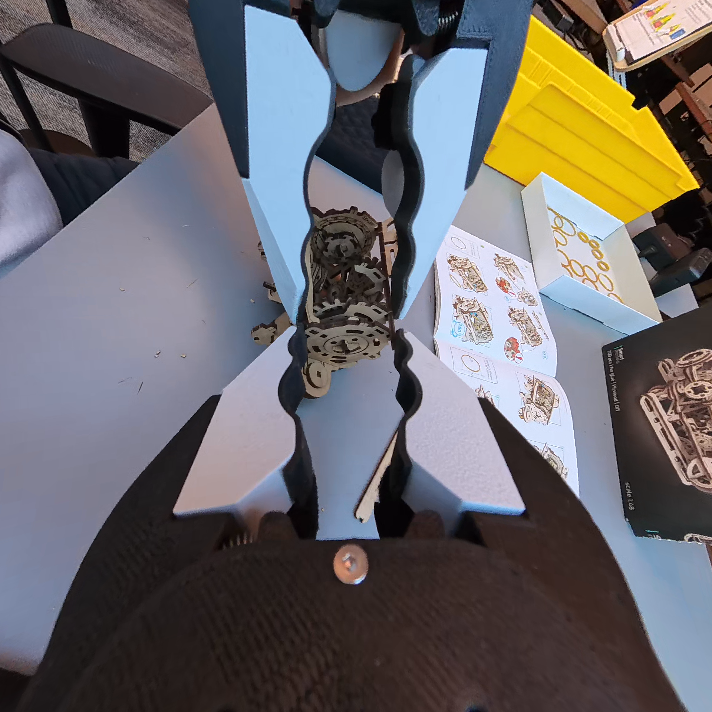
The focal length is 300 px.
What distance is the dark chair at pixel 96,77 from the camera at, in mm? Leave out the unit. 349
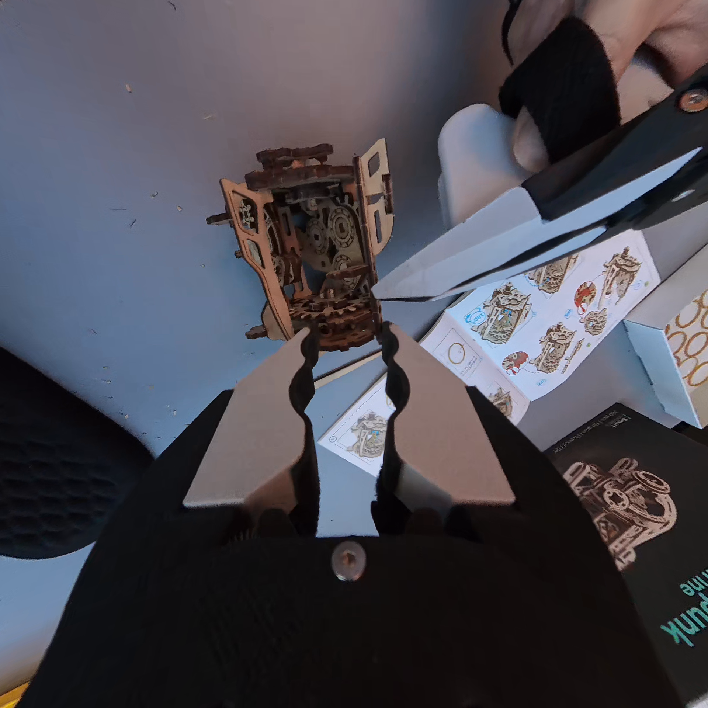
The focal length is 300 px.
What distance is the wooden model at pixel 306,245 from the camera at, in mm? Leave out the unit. 158
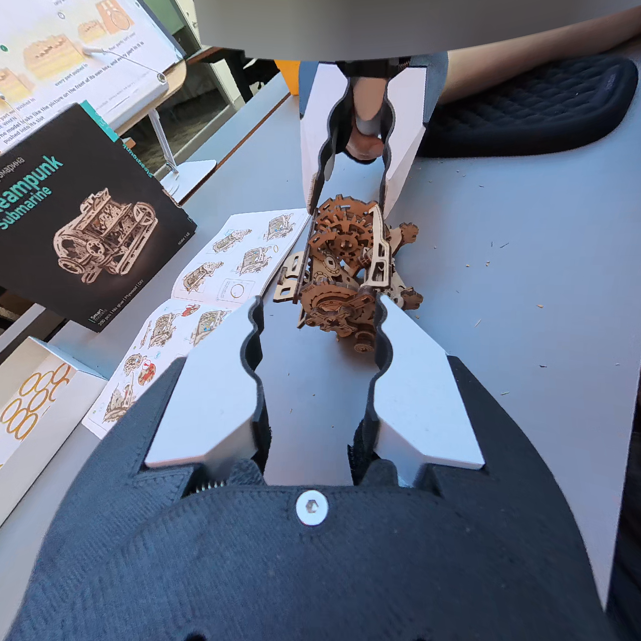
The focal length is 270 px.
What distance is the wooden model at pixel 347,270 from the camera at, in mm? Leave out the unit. 183
